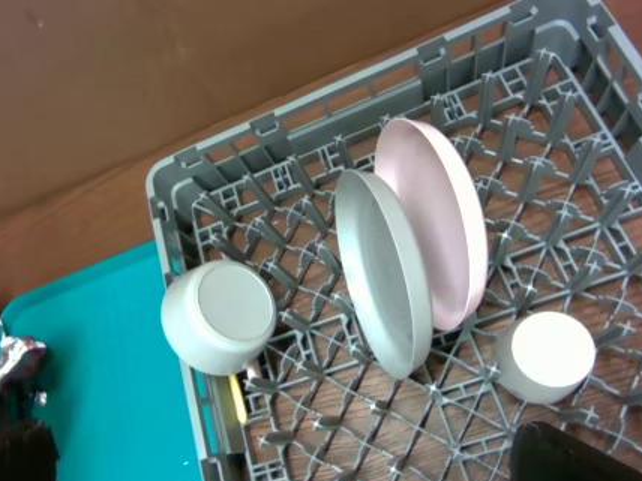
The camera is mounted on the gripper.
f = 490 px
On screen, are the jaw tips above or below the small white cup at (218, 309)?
Below.
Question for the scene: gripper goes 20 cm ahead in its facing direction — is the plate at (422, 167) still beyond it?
Yes.
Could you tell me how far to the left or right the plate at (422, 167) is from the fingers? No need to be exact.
12 cm right.
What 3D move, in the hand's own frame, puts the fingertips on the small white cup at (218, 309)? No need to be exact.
6 cm left, 16 cm down, 33 cm forward.
